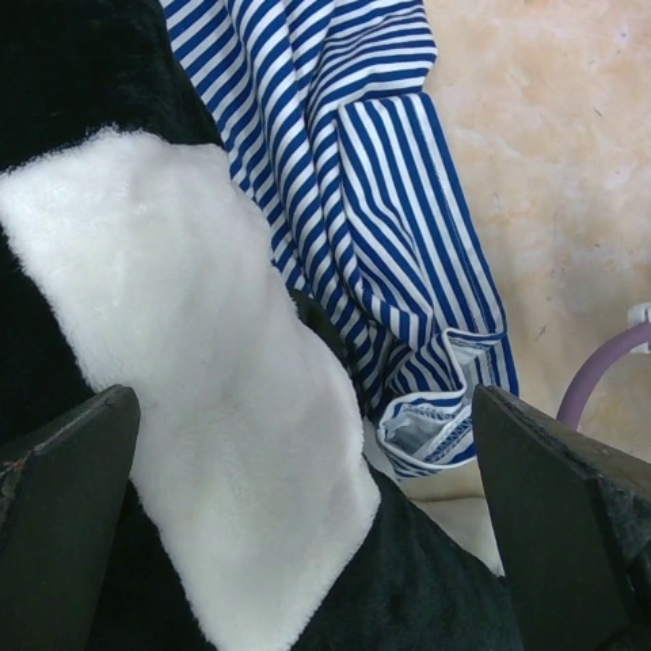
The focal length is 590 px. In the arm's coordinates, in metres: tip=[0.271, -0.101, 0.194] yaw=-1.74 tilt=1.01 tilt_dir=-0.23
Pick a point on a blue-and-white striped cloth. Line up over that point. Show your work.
Blue-and-white striped cloth: pixel (308, 68)
Going straight down, the gripper lands at: (294, 403)
Error right in the picture ≈ 0.017 m
Error up in the picture ≈ 0.182 m
Picture right, in the arm's axes = (cos(yaw), sin(yaw)) = (cos(-1.74), sin(-1.74)) = (-0.168, -0.986)
Picture up, in the arm's axes = (-sin(yaw), cos(yaw)) = (0.986, -0.168)
Move = error right · picture right + error up · picture up = 0.017 · (-0.168, -0.986) + 0.182 · (0.986, -0.168) = (0.177, -0.047) m
New position = tip + move = (0.271, -0.101) + (0.177, -0.047) = (0.448, -0.148) m
Distance to move = √(0.177² + (-0.047)²) = 0.183 m
Lined up before the move (within 0.02 m)? 0.183 ≥ 0.02, so no
